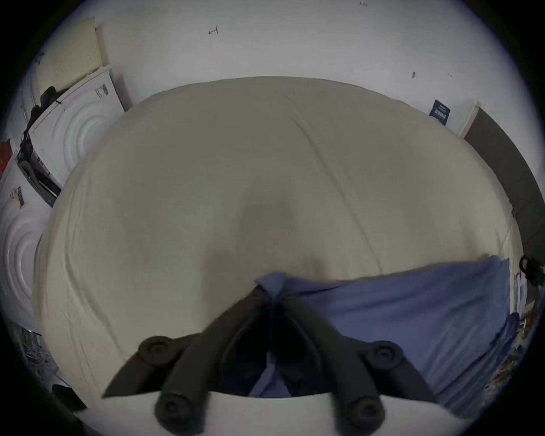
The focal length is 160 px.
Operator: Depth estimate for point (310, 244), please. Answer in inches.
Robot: Roughly 5.3 inches
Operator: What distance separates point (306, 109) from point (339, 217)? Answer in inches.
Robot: Roughly 10.3 inches
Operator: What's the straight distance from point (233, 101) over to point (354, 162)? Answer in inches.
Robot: Roughly 12.4 inches
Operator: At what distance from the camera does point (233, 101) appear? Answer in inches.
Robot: Roughly 12.3 inches
